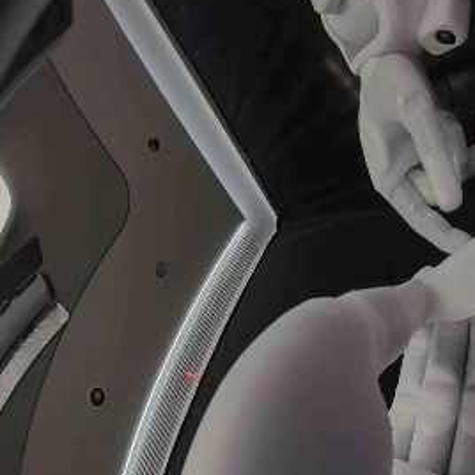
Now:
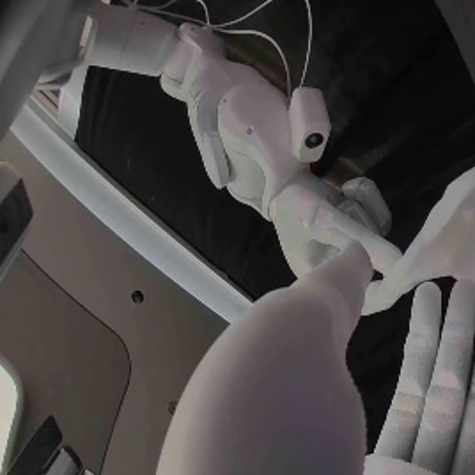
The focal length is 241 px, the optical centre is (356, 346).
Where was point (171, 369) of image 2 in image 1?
[167, 230]
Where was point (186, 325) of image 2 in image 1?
[195, 192]
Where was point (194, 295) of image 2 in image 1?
[210, 165]
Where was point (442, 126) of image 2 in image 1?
out of view
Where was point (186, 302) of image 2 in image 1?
[201, 170]
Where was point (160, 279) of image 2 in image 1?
[181, 136]
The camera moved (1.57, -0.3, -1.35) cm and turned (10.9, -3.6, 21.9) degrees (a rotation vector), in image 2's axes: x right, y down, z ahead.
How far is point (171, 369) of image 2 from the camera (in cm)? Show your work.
Match in image 1: (167, 230)
Lens distortion: too large to triangulate
Estimated depth ≈ 107.7 cm
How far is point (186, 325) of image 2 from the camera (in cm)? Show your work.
Match in image 1: (195, 192)
Lens distortion: too large to triangulate
Estimated depth ≈ 120.0 cm
